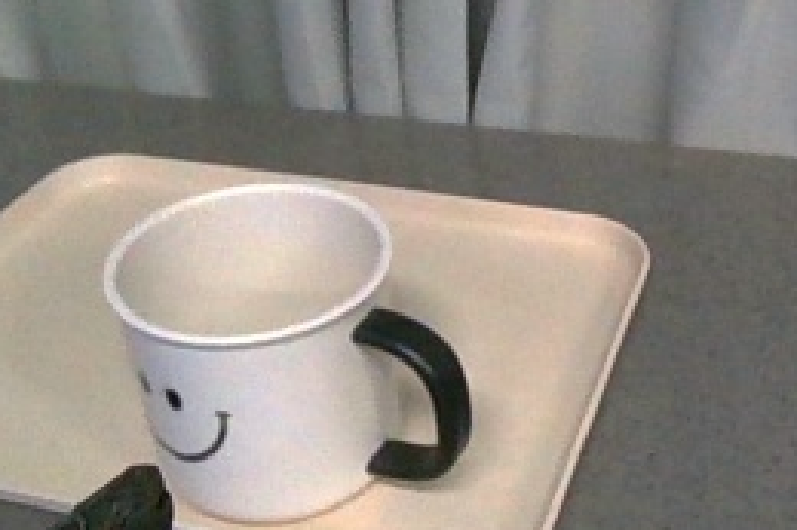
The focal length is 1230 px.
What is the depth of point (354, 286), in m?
0.445
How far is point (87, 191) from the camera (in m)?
0.632
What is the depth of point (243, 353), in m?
0.383
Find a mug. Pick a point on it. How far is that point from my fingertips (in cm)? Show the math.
Where the fingertips would meet: pixel (673, 509), depth ≈ 10.0 cm
Mug: pixel (246, 283), depth ≈ 46.7 cm
Ahead = object depth − fingertip depth = 46.7 − 10.0 = 36.7 cm
Right of the fingertips ≈ -13.4 cm
Down from the fingertips ≈ -0.4 cm
Total distance = √(ahead² + right² + down²) = √(36.7² + (-13.4)² + (-0.4)²) = 39.1 cm
